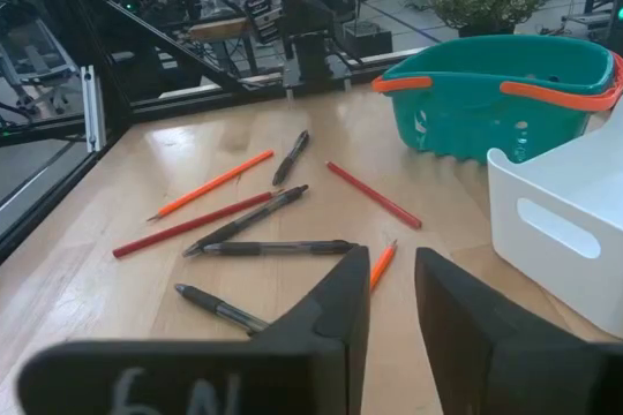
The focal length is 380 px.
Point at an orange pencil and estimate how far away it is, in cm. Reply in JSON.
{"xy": [226, 176], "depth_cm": 45.3}
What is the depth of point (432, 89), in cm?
37.0
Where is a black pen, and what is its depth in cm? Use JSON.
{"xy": [287, 196], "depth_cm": 39.2}
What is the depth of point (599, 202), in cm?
31.9
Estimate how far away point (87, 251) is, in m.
0.37
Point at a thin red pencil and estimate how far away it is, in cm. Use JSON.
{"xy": [405, 217], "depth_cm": 34.3}
